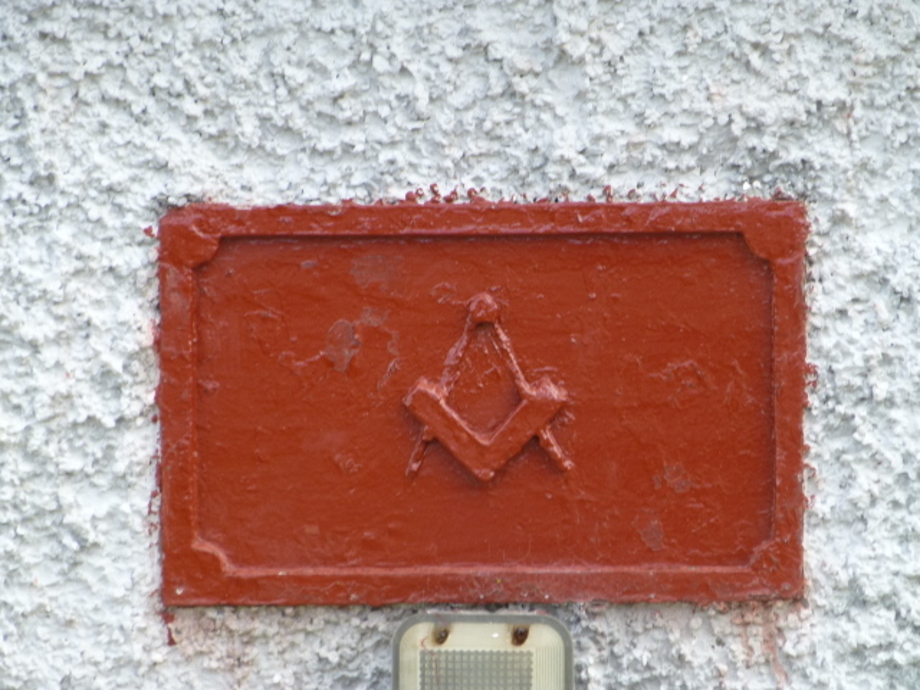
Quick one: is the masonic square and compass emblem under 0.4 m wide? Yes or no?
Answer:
yes
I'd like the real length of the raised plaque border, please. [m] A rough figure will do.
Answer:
I'd put the raised plaque border at 0.5 m.
